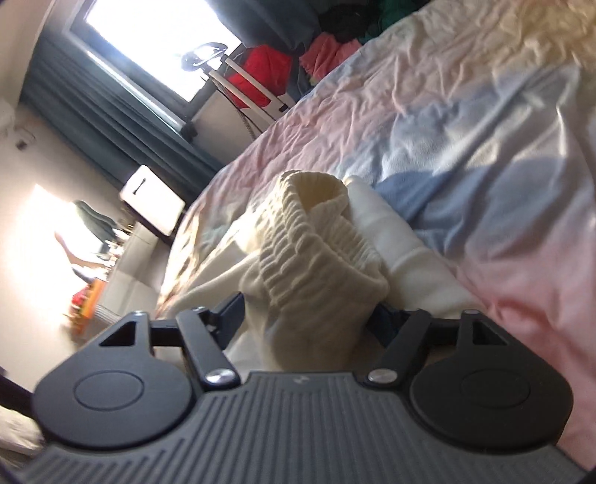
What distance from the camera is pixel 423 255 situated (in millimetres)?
147

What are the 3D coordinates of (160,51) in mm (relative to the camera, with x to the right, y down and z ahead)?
(-984, -1251, 1403)

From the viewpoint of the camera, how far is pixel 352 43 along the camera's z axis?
43.00 inches

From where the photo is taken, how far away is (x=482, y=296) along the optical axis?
0.502 ft

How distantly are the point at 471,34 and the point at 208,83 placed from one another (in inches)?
67.16

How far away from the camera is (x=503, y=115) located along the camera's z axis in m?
0.21

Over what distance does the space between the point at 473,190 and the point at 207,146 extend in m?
1.94

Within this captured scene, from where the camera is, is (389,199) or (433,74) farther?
(433,74)

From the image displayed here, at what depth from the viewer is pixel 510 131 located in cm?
19.1

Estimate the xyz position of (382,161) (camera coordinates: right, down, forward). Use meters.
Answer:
(0.094, -0.086, 0.316)

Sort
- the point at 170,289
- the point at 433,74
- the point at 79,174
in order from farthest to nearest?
the point at 79,174 > the point at 170,289 > the point at 433,74

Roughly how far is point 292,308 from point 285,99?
1.47 meters

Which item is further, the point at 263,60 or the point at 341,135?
the point at 263,60

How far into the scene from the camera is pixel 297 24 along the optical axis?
1.24m

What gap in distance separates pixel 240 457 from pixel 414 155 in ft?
0.99

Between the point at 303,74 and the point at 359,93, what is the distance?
3.458 ft

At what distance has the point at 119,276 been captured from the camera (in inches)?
48.15

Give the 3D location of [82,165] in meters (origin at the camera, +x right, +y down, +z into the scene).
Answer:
(-1.810, -0.555, 1.679)

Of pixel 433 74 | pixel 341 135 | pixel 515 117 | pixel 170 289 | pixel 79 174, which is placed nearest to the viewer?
pixel 515 117

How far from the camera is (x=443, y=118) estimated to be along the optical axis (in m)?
0.27

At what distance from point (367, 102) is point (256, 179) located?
28.7 centimetres

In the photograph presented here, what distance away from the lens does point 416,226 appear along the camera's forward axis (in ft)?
0.75

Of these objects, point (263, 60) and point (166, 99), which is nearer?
point (263, 60)
